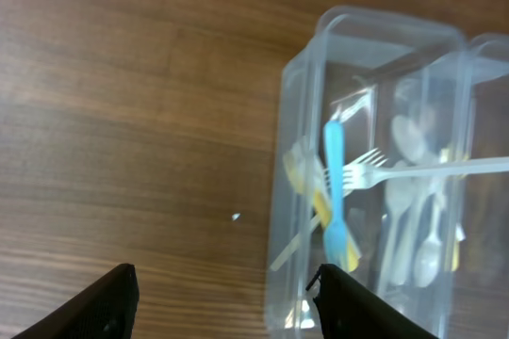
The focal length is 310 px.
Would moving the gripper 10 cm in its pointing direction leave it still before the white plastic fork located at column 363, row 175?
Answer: Yes
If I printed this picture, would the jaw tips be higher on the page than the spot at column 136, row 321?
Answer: Yes.
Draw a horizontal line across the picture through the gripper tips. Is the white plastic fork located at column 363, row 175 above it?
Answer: Yes.
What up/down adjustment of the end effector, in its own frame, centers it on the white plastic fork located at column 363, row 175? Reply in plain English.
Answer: The TCP, moving up or down in gripper coordinates to center on the white plastic fork located at column 363, row 175, needs to go 8.4 cm down.
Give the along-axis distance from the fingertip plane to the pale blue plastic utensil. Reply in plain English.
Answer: The remaining forward travel before the fingers are even with the pale blue plastic utensil is 20.5 cm.
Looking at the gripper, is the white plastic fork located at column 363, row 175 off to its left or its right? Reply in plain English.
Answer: Relative to the end effector, the white plastic fork located at column 363, row 175 falls on the right.
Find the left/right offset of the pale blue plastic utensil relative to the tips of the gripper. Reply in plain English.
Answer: The lateral move that lines the hand up with the pale blue plastic utensil is 11.8 cm to the right.
